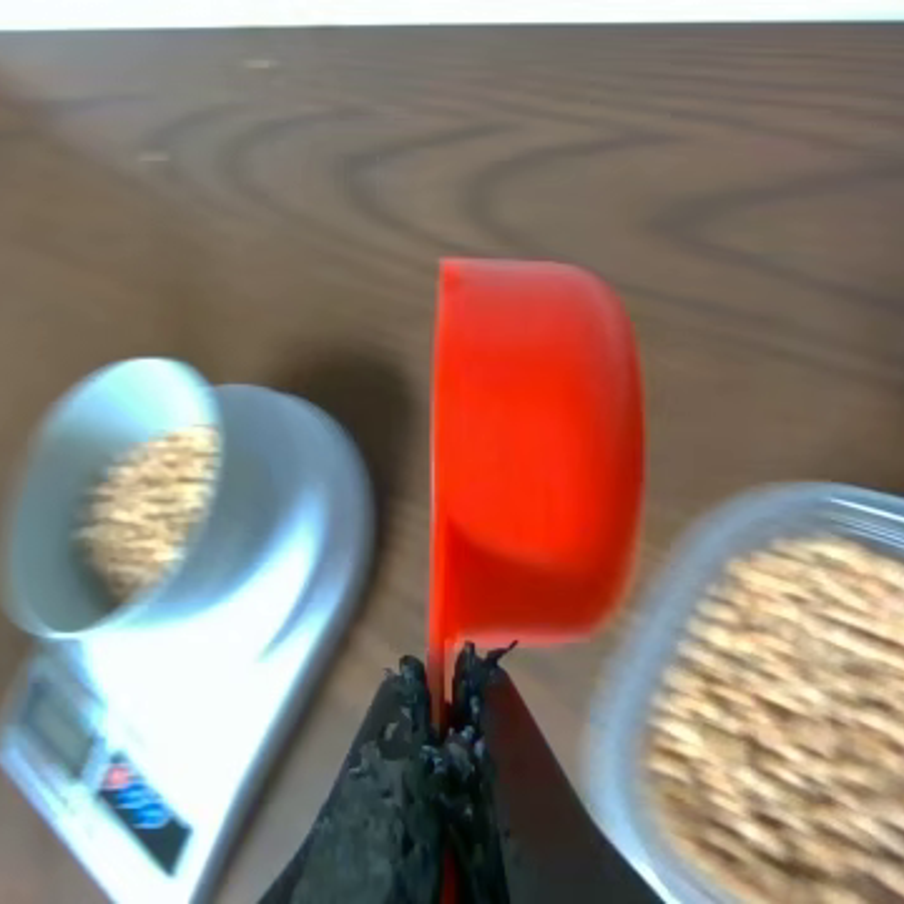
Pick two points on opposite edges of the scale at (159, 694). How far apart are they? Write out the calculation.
Physical size ≈ 22.2 cm
Opposite edges: (72, 850), (246, 387)
Apparent size = √((246 - 72)² + (850 - 387)²) = 495 px
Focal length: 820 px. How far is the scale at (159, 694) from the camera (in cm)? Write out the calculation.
Distance = focal length · physical size / apparent size = 820 · 22.2 / 495 = 36.8 cm
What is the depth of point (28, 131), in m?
0.700
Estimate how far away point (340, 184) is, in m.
0.463
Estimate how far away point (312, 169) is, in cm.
48.1
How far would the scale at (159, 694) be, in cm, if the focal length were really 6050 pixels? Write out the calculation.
Distance = focal length · physical size / apparent size = 6050 · 22.2 / 495 = 271.3 cm
